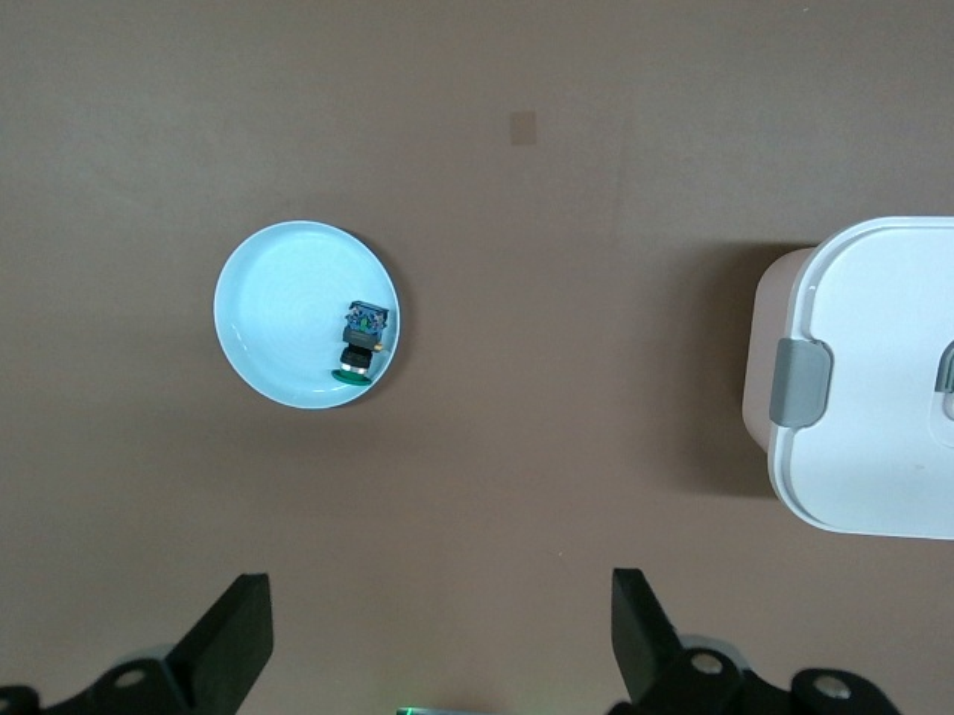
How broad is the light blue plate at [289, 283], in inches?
7.2 inches.
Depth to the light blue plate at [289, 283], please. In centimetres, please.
57.3 centimetres.
